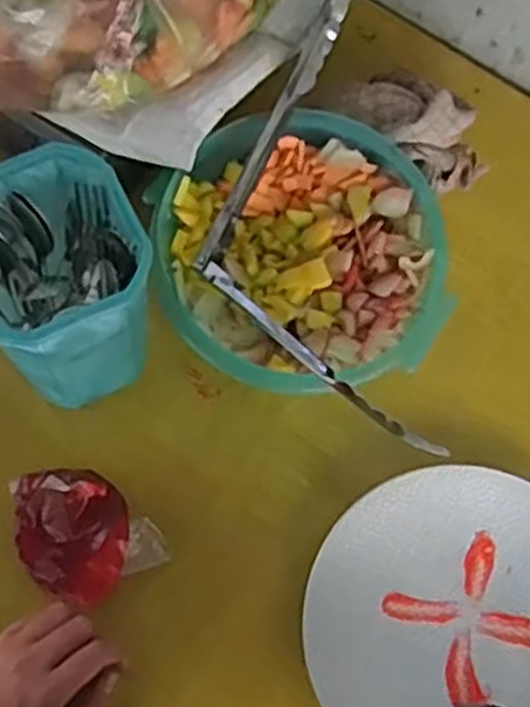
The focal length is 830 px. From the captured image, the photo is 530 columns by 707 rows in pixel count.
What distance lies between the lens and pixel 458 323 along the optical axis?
60.9 cm

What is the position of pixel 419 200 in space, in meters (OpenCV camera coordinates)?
(0.103, -0.102, 0.569)

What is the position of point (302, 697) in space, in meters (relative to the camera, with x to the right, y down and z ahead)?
(0.024, 0.217, 0.513)

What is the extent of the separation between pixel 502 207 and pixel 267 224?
0.617 ft

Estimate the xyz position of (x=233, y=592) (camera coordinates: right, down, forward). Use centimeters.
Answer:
(-2.1, 15.6, 53.1)

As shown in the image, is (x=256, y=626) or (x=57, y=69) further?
(x=256, y=626)

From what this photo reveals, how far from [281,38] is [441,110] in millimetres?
119

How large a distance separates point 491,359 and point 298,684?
10.40 inches

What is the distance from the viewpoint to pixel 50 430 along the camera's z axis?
55.8 centimetres

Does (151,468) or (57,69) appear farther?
(151,468)

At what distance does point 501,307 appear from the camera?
2.029 feet

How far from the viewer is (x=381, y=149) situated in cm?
58.3

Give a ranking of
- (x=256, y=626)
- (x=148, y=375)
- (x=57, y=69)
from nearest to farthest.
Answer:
(x=57, y=69) < (x=256, y=626) < (x=148, y=375)

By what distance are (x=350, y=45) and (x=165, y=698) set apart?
1.642ft

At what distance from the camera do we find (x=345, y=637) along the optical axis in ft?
1.713

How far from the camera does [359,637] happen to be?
20.60 inches

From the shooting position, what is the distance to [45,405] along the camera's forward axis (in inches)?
22.10

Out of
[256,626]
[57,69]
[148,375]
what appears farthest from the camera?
[148,375]

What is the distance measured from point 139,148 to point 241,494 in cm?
23.2

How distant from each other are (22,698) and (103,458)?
0.160 m

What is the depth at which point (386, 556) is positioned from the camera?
21.12 inches

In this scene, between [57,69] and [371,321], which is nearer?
[57,69]

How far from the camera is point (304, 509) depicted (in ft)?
1.822
